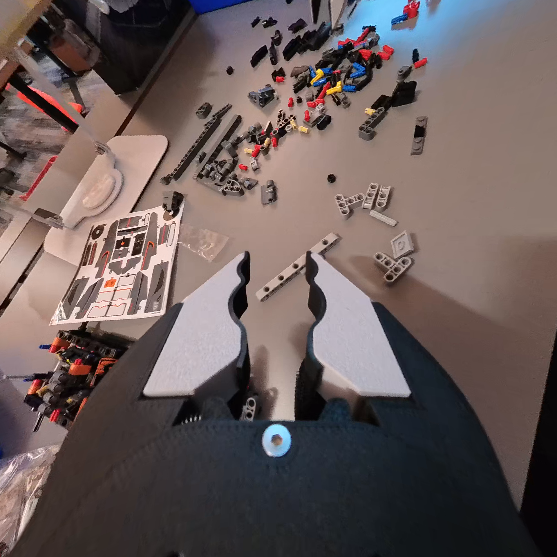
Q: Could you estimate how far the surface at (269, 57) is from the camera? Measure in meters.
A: 0.313 meters
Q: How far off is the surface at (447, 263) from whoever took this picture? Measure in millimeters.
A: 168 millimeters
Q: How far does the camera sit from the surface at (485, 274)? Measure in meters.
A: 0.157 meters
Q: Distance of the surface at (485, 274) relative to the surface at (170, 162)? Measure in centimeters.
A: 37.6 centimeters
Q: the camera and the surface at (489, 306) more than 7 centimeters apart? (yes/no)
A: yes
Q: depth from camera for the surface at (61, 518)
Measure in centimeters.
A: 4.2 centimeters
